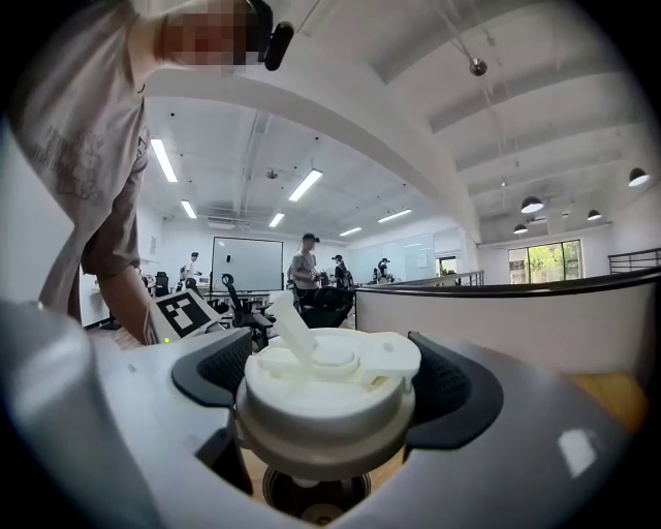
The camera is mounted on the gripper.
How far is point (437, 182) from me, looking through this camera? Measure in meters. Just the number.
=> 1.90
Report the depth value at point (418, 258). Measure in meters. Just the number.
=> 5.00
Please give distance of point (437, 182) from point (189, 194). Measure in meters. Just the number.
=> 6.18
